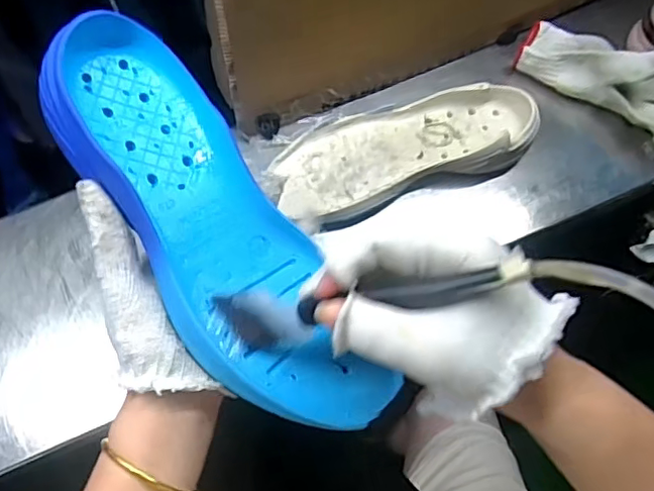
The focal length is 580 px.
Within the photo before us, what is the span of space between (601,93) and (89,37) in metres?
0.520

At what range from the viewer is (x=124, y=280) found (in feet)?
1.017

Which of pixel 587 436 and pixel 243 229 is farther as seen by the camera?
pixel 243 229

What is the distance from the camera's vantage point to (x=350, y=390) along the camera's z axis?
33.3 centimetres

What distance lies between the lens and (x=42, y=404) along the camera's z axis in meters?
0.498

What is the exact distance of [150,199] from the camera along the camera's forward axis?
32.3cm

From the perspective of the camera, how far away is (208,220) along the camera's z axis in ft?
1.113

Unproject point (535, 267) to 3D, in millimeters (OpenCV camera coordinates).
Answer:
(85, 10, 250)

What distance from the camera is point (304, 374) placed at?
0.330 meters

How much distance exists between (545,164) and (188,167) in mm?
419

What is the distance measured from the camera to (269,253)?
1.151 ft

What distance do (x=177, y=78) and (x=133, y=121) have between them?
0.037 meters

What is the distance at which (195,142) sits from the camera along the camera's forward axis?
349 millimetres

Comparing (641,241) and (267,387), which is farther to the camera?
(641,241)

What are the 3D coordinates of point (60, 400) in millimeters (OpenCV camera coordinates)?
(-246, 142, 501)

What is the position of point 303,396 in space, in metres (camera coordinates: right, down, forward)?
(-0.014, 0.085, 0.320)

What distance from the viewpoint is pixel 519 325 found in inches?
10.32

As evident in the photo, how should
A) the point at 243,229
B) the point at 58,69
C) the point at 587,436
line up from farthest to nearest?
the point at 243,229
the point at 58,69
the point at 587,436

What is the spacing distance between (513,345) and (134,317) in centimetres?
19.3

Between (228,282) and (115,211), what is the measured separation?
0.243 feet

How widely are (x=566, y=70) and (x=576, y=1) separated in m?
0.114

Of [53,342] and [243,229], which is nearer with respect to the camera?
[243,229]

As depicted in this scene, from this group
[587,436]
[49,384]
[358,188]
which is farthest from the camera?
[358,188]
